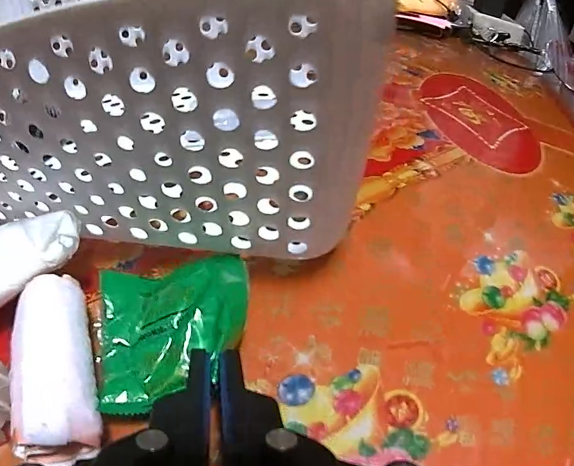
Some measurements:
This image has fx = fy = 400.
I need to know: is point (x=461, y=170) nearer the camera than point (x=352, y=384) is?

no

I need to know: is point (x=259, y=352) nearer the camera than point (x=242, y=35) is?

no

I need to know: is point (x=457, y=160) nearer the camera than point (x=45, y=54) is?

no

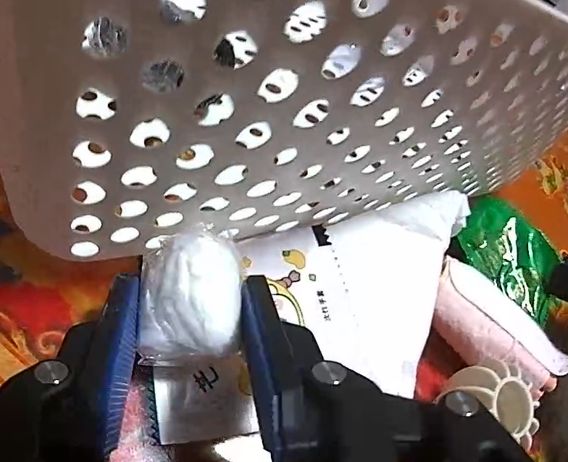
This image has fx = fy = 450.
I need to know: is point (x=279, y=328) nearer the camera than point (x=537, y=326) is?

yes

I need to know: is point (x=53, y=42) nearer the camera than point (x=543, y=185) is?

yes

